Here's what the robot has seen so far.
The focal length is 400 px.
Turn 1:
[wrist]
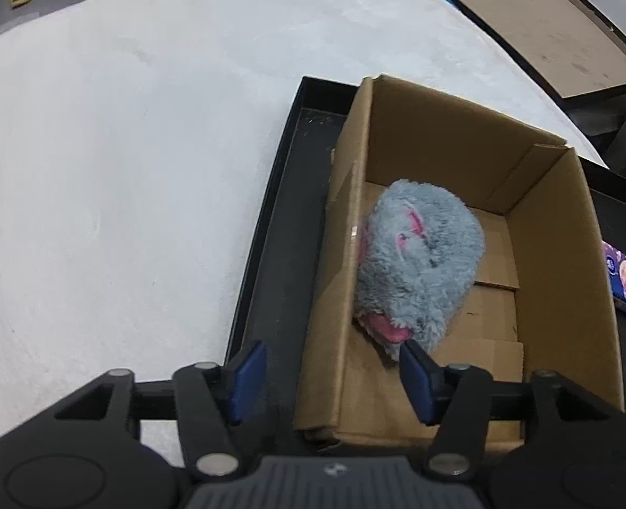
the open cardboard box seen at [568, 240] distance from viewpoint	8.5 inches
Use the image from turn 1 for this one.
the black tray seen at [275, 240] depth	10.6 inches
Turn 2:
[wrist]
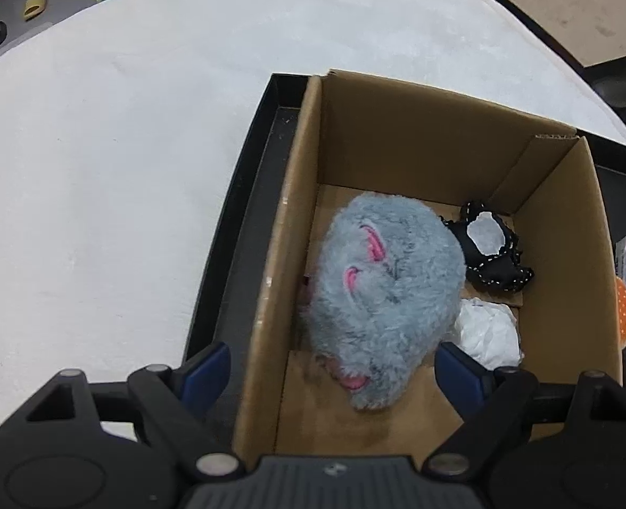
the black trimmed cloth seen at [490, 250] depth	8.7 inches
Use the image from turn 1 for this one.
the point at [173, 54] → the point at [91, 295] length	10.6 inches
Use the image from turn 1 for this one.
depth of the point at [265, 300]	9.8 inches
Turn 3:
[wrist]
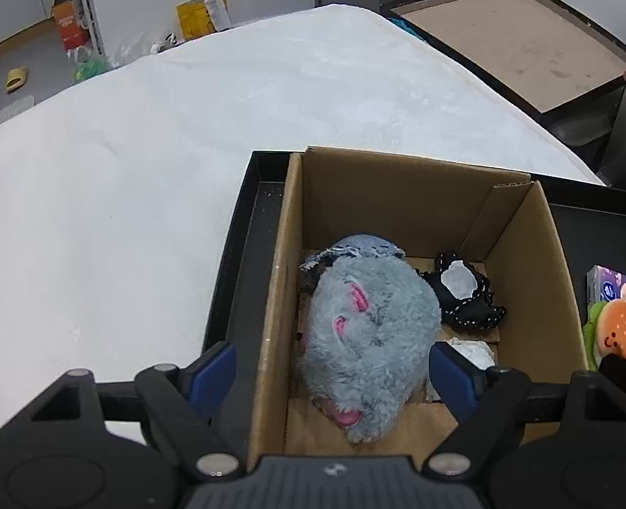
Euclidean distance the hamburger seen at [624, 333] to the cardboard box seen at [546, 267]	2.6 inches
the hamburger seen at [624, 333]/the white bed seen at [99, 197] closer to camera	The hamburger
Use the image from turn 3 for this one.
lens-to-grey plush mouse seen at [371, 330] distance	7.6 inches
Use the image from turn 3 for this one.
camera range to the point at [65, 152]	15.2 inches
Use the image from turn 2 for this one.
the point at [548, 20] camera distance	16.0 inches
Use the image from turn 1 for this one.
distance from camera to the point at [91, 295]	9.2 inches
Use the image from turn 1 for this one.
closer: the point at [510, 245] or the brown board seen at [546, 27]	The point at [510, 245]
